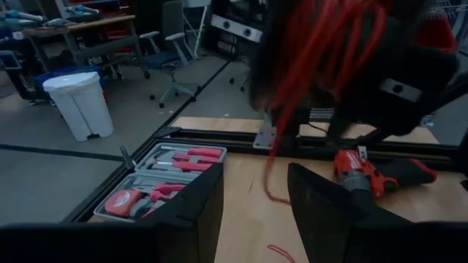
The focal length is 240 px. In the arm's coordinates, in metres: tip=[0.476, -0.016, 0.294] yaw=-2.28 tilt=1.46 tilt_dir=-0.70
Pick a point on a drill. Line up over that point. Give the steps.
Drill: pixel (379, 179)
Going straight down, the gripper lands at: (257, 174)
Offset right in the picture ≈ 0.239 m
Offset up in the picture ≈ 0.260 m, after correcting for the viewing angle (in raw pixels, the point is below the landing spot)
Picture right, in the arm's axes = (cos(yaw), sin(yaw)) = (cos(-2.28), sin(-2.28)) = (-0.651, -0.759)
Picture up, in the arm's axes = (-sin(yaw), cos(yaw)) = (0.759, -0.651)
Move = offset right × picture right + offset up × picture up = 0.239 × (-0.651, -0.759) + 0.260 × (0.759, -0.651) = (0.042, -0.351) m
Target = tip + move = (0.476, -0.016) + (0.042, -0.351) = (0.518, -0.367) m
Length of the move = √(0.042² + (-0.351)²) = 0.354 m
Lined up to begin with (within 0.02 m)? 0.354 ≥ 0.02, so no
